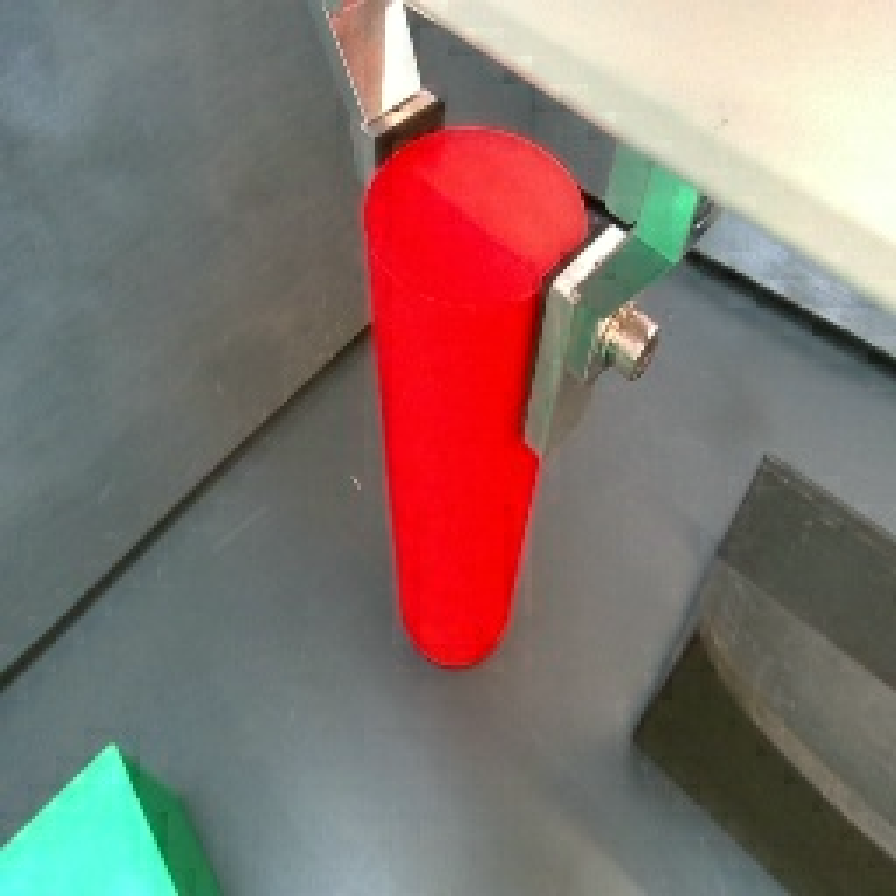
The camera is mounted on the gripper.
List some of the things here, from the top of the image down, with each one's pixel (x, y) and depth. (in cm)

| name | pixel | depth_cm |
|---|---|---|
| dark gray curved block | [866, 782] | 20.1 |
| green block | [113, 831] | 16.1 |

